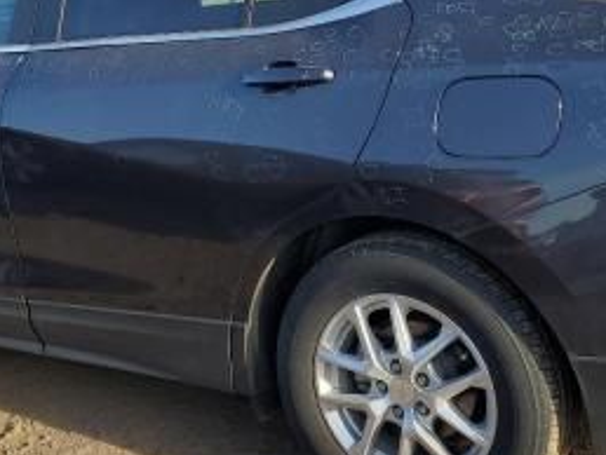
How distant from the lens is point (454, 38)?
307 cm

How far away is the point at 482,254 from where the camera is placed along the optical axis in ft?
9.99

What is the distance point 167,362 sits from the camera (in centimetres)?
373

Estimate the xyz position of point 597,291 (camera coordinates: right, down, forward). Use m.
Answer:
(0.67, 0.15, 2.93)

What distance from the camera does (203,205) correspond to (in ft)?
11.3

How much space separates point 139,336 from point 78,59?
2.71ft

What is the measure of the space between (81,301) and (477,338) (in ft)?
4.30

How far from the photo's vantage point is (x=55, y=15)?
3.82 metres

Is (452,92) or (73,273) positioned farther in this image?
(73,273)

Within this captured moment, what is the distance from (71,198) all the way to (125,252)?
227 millimetres

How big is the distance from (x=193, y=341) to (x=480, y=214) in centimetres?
103

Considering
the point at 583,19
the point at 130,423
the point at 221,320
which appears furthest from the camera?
the point at 130,423

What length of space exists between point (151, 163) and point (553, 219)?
3.79ft

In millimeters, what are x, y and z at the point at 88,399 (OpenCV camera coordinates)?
(-734, 588, 4405)

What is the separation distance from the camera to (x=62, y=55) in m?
3.76

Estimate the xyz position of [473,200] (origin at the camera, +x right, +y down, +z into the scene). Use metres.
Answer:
(0.40, -0.06, 2.99)

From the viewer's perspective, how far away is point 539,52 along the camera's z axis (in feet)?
9.71

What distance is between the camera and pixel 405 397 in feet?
10.7

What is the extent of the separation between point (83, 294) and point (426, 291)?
1.18 meters

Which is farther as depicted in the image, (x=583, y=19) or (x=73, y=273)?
(x=73, y=273)

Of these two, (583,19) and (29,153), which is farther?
(29,153)

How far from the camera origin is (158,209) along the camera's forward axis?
3532 millimetres

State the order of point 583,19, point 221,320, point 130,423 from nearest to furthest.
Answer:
point 583,19 → point 221,320 → point 130,423
